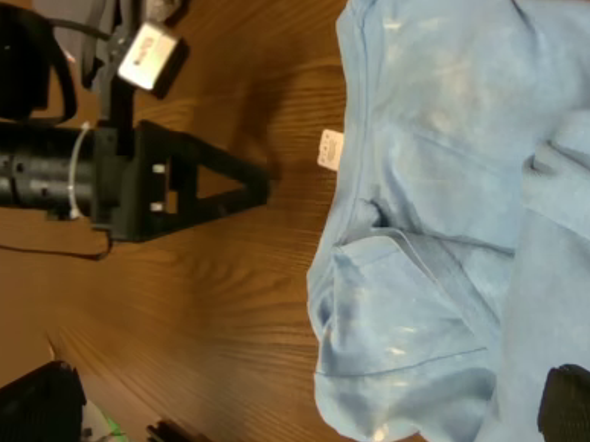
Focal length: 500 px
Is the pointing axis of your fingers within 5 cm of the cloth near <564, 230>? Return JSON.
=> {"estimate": false}
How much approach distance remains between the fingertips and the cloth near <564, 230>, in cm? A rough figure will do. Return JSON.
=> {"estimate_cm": 10}
